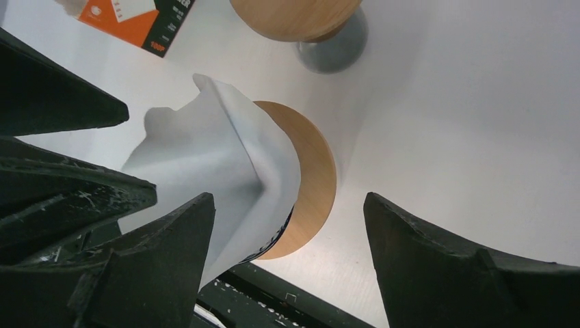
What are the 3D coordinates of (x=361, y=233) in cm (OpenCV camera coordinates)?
(7.9, 8.0, 33.9)

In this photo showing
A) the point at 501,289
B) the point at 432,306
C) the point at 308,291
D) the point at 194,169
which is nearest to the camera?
the point at 501,289

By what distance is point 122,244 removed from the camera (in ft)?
0.269

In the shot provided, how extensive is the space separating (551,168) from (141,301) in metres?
0.361

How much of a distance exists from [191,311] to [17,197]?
74mm

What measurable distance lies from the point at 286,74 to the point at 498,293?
34.5cm

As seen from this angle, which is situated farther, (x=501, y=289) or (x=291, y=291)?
(x=291, y=291)

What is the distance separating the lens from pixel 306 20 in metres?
0.216

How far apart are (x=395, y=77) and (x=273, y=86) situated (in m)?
0.147

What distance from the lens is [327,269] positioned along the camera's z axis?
0.351 metres

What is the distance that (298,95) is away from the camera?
36.4 centimetres

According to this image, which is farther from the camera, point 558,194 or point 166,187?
point 558,194

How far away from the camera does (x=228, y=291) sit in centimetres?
38.8

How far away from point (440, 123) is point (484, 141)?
47 mm

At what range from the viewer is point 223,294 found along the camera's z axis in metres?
0.390

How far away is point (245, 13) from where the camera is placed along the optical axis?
9.06 inches

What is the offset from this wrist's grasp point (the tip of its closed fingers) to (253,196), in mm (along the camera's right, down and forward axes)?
(-18, -1, 0)

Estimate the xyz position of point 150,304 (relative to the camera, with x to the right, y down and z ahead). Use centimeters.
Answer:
(-3.9, 3.9, 8.1)

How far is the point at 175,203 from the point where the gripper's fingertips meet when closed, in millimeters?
59

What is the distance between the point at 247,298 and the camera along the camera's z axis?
0.380 m

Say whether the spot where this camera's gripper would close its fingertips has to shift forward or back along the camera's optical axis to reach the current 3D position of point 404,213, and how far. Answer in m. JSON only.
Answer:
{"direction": "back", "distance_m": 0.037}

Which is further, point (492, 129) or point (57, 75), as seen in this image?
point (492, 129)

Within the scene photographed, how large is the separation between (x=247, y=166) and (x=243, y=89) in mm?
264

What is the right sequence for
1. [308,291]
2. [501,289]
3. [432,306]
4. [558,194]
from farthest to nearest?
1. [308,291]
2. [558,194]
3. [432,306]
4. [501,289]

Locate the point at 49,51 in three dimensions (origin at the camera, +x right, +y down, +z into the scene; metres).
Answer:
(-0.413, -0.192, 0.495)

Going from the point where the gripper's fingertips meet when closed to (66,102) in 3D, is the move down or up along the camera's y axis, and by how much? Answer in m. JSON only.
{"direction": "up", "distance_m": 0.051}

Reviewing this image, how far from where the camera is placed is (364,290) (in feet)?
1.110
